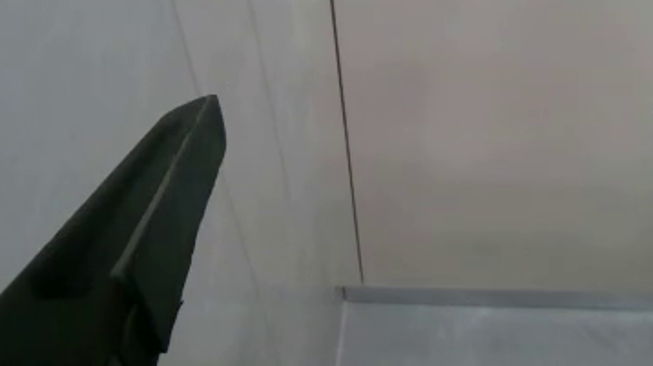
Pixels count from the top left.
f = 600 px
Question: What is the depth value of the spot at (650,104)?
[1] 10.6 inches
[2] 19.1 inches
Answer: 2

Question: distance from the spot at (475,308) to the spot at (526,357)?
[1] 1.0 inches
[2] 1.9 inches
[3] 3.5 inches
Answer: 3

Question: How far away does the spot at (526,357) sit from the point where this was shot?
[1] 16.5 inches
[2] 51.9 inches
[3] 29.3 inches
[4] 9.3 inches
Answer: 3

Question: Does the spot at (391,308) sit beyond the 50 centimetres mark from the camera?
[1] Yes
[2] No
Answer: 1

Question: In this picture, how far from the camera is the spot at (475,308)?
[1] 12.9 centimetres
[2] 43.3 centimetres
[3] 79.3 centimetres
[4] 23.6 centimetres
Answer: 3

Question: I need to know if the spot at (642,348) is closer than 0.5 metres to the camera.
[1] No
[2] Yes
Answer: 1

